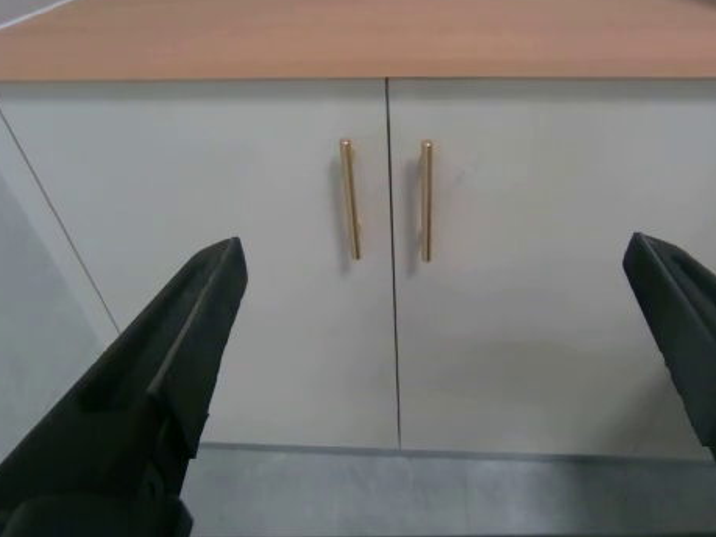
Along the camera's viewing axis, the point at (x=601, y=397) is 650 mm out.
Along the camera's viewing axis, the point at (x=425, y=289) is 558 mm out.
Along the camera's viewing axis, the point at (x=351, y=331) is 615 mm out.
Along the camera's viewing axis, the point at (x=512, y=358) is 618 mm out.
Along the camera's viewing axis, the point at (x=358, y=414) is 730 mm out.
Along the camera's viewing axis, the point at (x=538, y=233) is 492 mm out.
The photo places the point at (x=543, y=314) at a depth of 563 mm.
